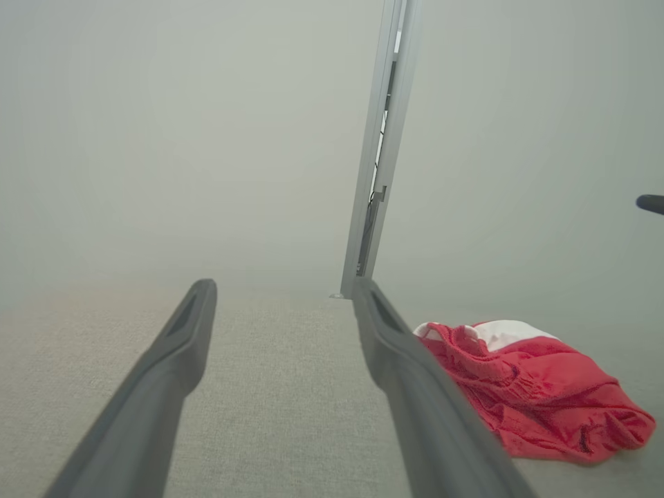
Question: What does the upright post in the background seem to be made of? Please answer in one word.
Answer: Metal

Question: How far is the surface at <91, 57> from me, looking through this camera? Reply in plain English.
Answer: By my estimate, the surface at <91, 57> is 608 millimeters from the camera.

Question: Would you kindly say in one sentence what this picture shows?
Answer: The picture shows a gripper's view of a pale surface with a crumpled red and white cloth item on it and a metal post behind.

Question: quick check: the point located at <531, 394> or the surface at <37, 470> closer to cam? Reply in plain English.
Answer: Comparing the point located at <531, 394> with the surface at <37, 470>, the nearer to the camera is the surface at <37, 470>.

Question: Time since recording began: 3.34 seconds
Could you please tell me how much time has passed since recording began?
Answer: 3.34 seconds have passed since recording began.

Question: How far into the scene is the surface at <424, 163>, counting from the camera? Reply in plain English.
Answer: The distance from the camera to the surface at <424, 163> is 726 millimeters.

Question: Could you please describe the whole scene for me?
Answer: Two grey gripper fingers reach in from the bottom of the picture over a pale, textured surface. A crumpled piece of red and white fabric lies on the right, and a metal post stands against a plain, light background. A small part of a dark object is also visible at the right edge.

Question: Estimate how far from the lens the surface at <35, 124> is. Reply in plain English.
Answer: Looking through the camera, the surface at <35, 124> is about 637 millimeters away.

